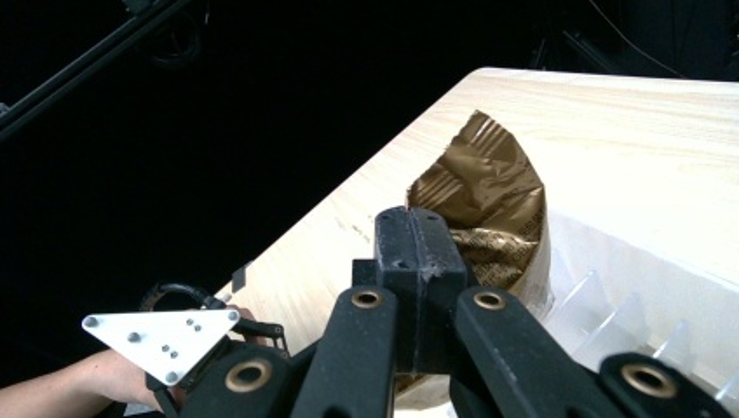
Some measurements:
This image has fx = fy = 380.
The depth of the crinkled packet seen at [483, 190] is 123 mm.
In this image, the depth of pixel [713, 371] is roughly 205 mm.
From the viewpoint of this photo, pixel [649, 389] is 53 mm away.
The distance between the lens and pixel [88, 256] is 1056 mm.
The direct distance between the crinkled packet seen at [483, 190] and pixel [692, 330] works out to 170 mm.
